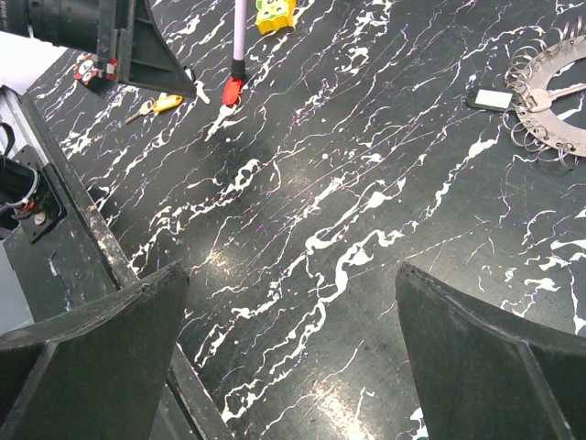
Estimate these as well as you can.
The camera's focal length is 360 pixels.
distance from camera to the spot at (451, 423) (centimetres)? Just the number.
10
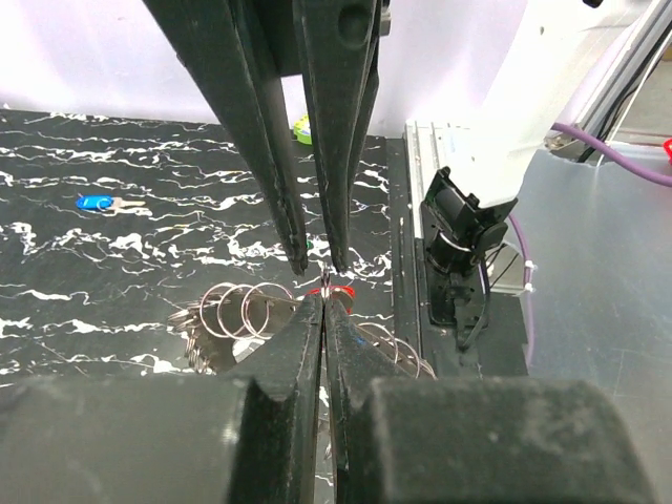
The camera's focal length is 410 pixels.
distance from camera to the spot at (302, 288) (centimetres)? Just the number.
51
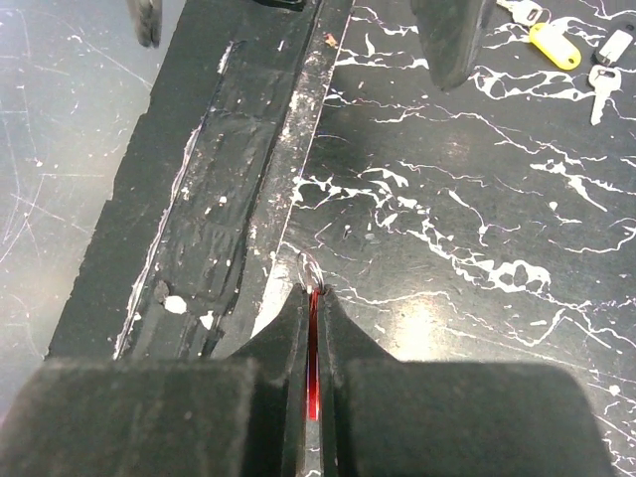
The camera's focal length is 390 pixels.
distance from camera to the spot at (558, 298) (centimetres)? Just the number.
28
